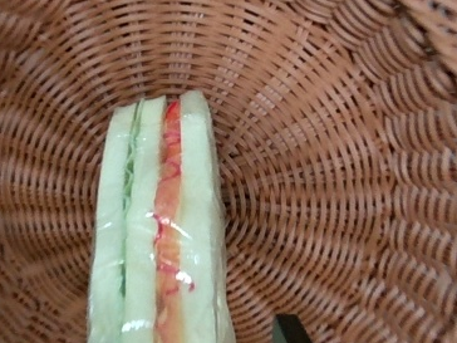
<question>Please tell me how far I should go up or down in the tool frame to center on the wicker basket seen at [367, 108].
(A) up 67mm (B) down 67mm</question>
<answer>(A) up 67mm</answer>
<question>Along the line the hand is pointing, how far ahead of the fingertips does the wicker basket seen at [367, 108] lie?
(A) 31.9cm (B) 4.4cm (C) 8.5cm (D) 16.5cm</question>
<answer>(C) 8.5cm</answer>
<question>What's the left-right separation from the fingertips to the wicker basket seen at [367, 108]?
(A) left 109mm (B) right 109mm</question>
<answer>(B) right 109mm</answer>
